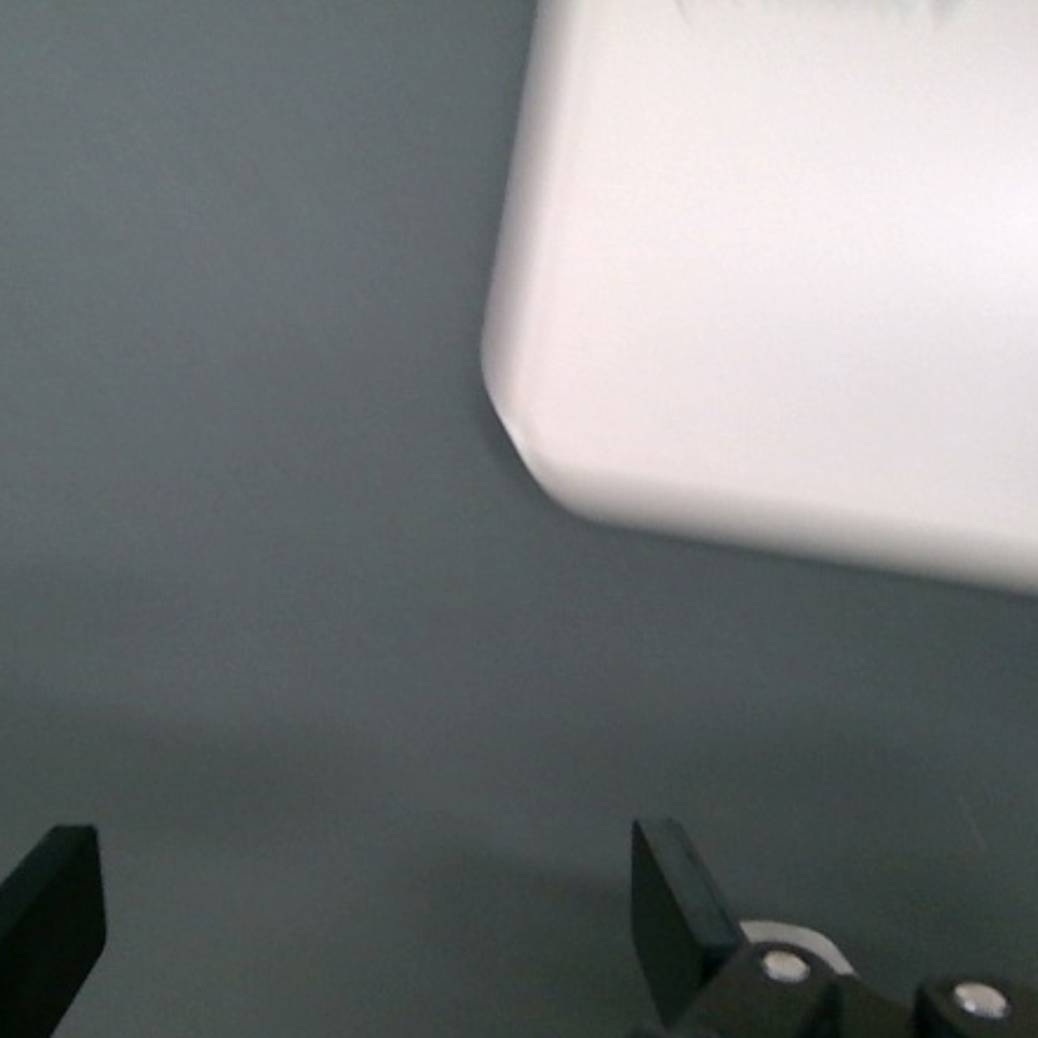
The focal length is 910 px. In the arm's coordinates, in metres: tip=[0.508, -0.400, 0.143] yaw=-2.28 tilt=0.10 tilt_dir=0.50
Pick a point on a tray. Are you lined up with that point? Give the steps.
Tray: at (841, 273)
Where the gripper would land: (439, 701)
Error right in the image ≈ 0.126 m
Error up in the image ≈ 0.134 m
Image right, in the arm's axes = (cos(yaw), sin(yaw)) = (cos(-2.28), sin(-2.28)) = (-0.651, -0.759)
Image up, in the arm's axes = (-sin(yaw), cos(yaw)) = (0.759, -0.651)
Move = error right × image right + error up × image up = 0.126 × (-0.651, -0.759) + 0.134 × (0.759, -0.651) = (0.020, -0.183) m
Target = tip + move = (0.508, -0.400) + (0.020, -0.183) = (0.528, -0.583) m
Distance to move = √(0.020² + (-0.183)²) = 0.184 m
Lined up (within 0.02 m)? 0.184 ≥ 0.02, so no
